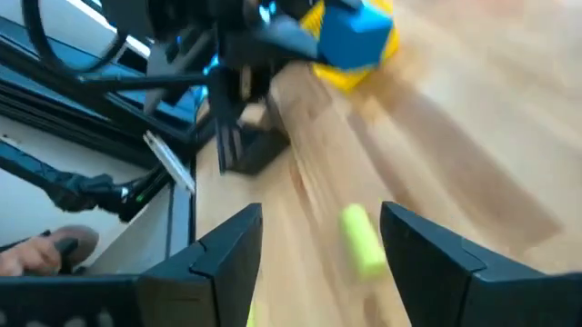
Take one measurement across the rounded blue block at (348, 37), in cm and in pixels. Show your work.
Real span ≈ 4.1 cm
Opposite edges: (320, 37), (387, 37)
Span in pixels = 387 - 320 = 67 px
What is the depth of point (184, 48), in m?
0.83
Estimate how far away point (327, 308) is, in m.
0.28
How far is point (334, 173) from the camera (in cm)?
35.4
